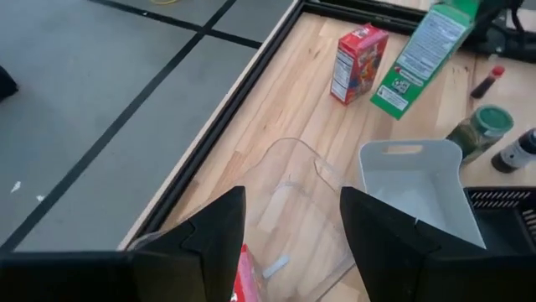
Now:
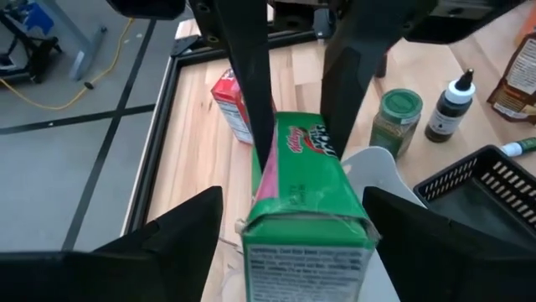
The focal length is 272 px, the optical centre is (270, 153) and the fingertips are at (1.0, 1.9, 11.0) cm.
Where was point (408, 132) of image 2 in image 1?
[483, 145]
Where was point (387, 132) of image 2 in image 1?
[466, 137]
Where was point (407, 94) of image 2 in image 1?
[504, 113]
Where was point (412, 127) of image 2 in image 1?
[487, 144]
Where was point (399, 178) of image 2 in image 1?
[457, 174]
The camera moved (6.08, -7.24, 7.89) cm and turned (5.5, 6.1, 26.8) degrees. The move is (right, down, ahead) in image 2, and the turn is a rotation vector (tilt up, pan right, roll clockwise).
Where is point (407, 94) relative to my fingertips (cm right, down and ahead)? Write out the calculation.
Same point in image 1: (504, 113)
Lens distortion: small
Without the rotation = (504, 113) rotated by (-5.5, -6.1, -26.8) degrees = (421, 56)
Shift in y = 56 - 94 = -38 px
Pixels from centre = 56 - 153 = -97 px
Depth = (focal length * move down - pixels from centre * move ahead) / shift = (272 * (-7.24) - (-97) * 7.89) / (-38) = (-1969.28 - (-765.33)) / (-38) = -1203.95 / (-38) = 31.7 cm
Right of the camera: about 16.2 cm
Down from the camera: about -6.9 cm
Offset = (right, down, depth) - fingertips = (16.2, -6.9, 31.7) - (1.0, 1.9, 11.0) = (15.2, -8.8, 20.7) cm
Between the fingers? no
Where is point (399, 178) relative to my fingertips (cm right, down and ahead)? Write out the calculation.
Same point in image 1: (457, 174)
Lens distortion: small
Without the rotation = (457, 174) rotated by (-5.5, -6.1, -26.8) degrees = (414, 122)
Shift in y = 122 - 178 = -56 px
Pixels from centre = 122 - 153 = -31 px
Depth = (focal length * move down - pixels from centre * move ahead) / shift = (272 * (-7.24) - (-31) * 7.89) / (-56) = (-1969.28 - (-244.59)) / (-56) = -1724.69 / (-56) = 30.8 cm
Right of the camera = (x - centre x) * depth / focal length = (399 - 270) * 30.8 / 272 = 14.6 cm
Down from the camera = (y - centre y) * depth / focal length = (178 - 153) * 30.8 / 272 = 2.8 cm
Offset = (right, down, depth) - fingertips = (14.6, 2.8, 30.8) - (1.0, 1.9, 11.0) = (13.6, 0.9, 19.8) cm
Between the fingers? no
